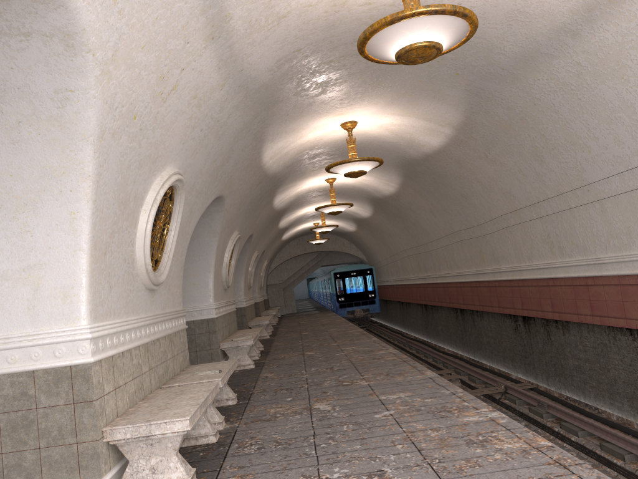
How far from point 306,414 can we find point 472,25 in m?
4.01

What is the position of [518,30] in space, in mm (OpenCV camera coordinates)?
(2090, -2181, 5782)

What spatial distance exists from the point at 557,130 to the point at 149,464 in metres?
6.06

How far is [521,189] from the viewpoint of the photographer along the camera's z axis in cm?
897

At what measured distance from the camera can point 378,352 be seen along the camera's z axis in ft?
32.2

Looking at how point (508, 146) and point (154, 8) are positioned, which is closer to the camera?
point (154, 8)

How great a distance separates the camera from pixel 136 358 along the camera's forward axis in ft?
15.9

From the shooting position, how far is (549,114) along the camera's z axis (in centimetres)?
692

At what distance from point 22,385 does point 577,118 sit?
248 inches

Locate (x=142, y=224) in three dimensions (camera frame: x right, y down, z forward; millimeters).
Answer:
(-1585, -137, 4958)

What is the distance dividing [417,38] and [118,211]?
8.99 ft

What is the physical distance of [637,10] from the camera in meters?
4.73

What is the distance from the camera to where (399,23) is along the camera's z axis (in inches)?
168

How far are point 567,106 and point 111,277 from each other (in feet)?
17.7

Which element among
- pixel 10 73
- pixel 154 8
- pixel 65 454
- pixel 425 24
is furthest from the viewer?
pixel 425 24

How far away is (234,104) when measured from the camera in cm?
608

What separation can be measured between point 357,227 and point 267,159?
13958mm

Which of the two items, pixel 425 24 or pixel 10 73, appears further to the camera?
pixel 425 24

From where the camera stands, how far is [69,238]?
12.6ft

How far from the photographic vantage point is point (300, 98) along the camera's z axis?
7.48 meters

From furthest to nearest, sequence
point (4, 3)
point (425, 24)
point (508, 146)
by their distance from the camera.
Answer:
1. point (508, 146)
2. point (425, 24)
3. point (4, 3)

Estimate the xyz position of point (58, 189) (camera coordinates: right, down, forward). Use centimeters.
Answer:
(-176, -34, 374)

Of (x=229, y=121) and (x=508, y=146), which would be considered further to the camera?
(x=508, y=146)
